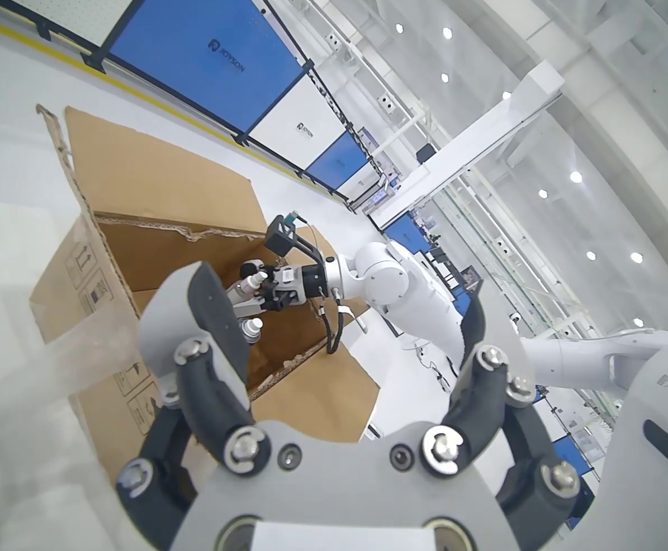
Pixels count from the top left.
From where this photo was taken, how far away is pixel 505,20?
3.63 m
Please compute the straight-line distance between the box at 151,198 and pixel 610,459.
0.67 m
What's the distance to the box at 151,198 from the camera position?
0.32 m
Pixel 507,109 is how far from the camera?
4.06 m
How far from pixel 507,109 is pixel 230,217?
5.40 m
Please tell me the depth of pixel 545,215 as seen from the camera.
5.71 m
